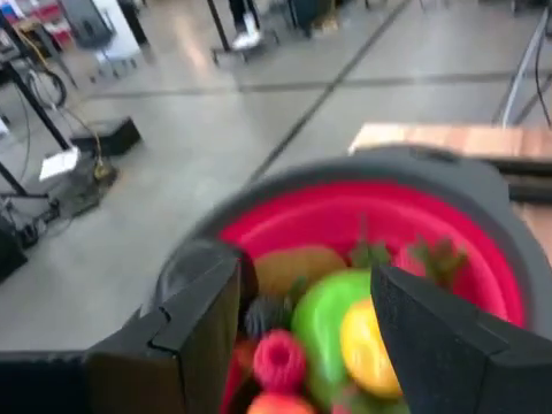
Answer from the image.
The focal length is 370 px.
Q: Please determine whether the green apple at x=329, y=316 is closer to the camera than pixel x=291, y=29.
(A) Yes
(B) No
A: A
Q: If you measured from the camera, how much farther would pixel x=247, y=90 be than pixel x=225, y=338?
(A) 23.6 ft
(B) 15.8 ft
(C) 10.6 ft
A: C
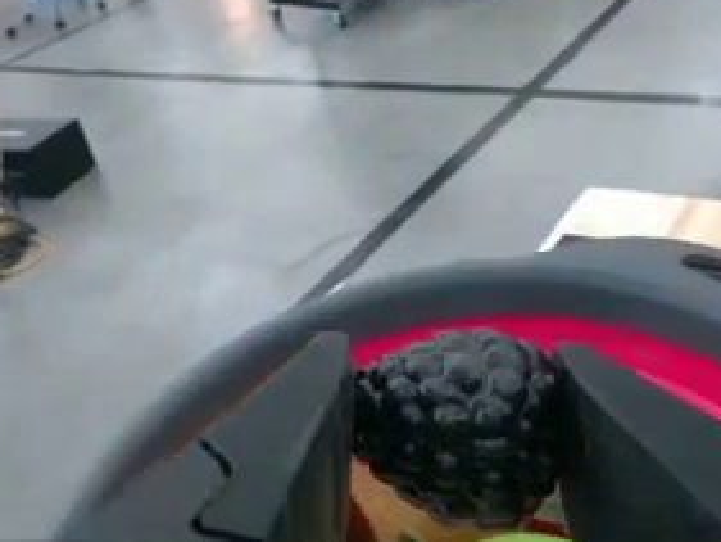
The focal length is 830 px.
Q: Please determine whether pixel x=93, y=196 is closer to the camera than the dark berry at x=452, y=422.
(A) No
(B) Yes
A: A
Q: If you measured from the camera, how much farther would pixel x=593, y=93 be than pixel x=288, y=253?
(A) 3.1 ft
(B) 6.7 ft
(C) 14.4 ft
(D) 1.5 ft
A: D
